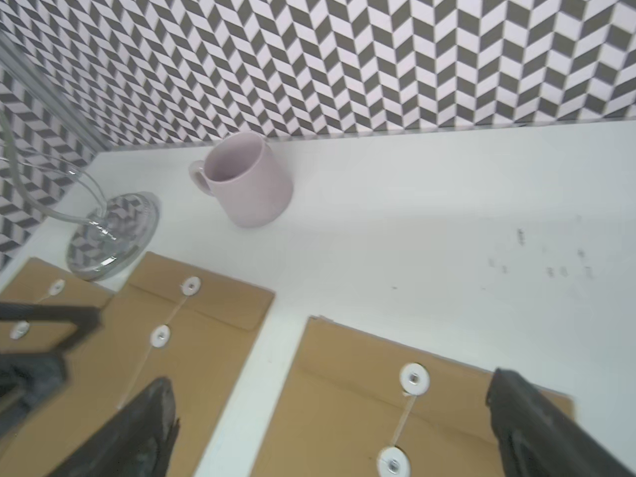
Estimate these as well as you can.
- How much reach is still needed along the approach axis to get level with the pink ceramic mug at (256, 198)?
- approximately 12.8 in
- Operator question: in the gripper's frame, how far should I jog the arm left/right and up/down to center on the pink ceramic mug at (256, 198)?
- 3.1 in to the left; 4.3 in down
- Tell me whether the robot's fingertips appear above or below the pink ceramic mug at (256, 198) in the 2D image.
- below
